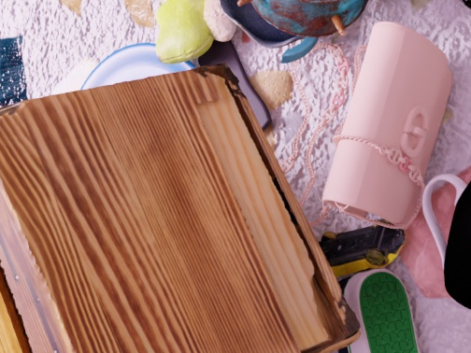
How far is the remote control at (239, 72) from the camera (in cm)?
88.5
